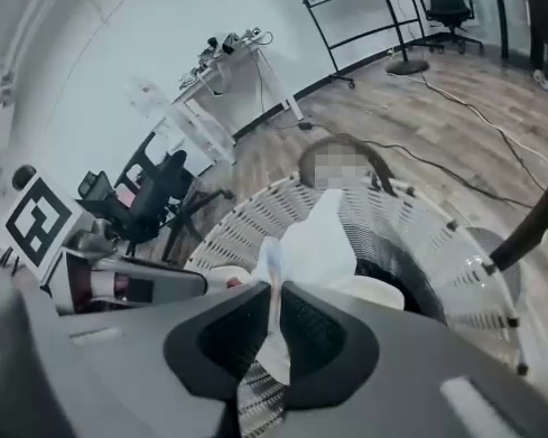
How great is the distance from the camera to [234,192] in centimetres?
118.6

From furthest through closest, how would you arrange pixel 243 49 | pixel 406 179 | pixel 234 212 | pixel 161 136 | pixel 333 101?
pixel 161 136 → pixel 333 101 → pixel 243 49 → pixel 406 179 → pixel 234 212

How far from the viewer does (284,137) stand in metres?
1.269

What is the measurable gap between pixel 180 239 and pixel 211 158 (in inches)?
38.47

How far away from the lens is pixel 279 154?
1.149 metres

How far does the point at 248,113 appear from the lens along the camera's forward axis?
1694mm

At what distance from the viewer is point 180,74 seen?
1.240 meters

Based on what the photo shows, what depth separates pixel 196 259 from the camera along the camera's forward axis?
302 millimetres

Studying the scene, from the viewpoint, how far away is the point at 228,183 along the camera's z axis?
1.332 meters

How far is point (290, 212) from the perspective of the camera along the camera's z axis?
31.5cm

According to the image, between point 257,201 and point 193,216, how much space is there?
1.218 meters

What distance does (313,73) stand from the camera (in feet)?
4.731

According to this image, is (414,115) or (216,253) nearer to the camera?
(216,253)

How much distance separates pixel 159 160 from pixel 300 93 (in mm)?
1730

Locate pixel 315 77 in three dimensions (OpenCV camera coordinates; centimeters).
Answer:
(45.8, -156.6, 147.9)

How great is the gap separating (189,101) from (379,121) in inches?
69.07

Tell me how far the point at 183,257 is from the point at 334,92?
1.916 m

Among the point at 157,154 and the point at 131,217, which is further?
the point at 157,154

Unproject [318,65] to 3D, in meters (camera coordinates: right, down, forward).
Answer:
(0.484, -1.668, 1.379)

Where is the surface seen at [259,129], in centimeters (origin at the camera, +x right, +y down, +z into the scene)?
(-16.7, -98.3, 170.2)

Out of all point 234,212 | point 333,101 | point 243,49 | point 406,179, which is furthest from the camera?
point 333,101

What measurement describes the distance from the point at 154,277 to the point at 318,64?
220.6 centimetres

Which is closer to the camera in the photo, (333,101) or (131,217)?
(131,217)
